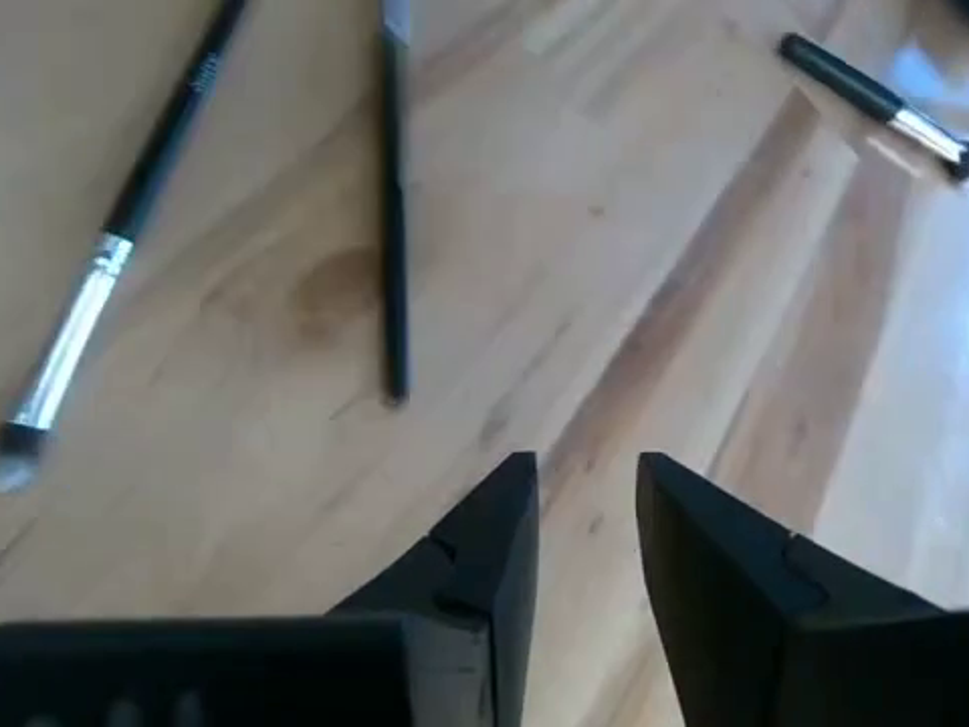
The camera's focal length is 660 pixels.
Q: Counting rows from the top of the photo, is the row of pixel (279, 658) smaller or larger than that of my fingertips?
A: larger
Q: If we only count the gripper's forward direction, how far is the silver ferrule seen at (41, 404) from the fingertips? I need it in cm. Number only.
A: 1.6
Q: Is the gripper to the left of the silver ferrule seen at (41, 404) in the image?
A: nope
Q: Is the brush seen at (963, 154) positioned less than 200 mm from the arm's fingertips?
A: nope
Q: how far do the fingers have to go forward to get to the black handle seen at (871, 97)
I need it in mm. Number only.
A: 236
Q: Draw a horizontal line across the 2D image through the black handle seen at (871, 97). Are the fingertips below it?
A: yep
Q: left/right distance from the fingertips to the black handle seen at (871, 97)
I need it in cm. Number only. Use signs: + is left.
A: -14.7
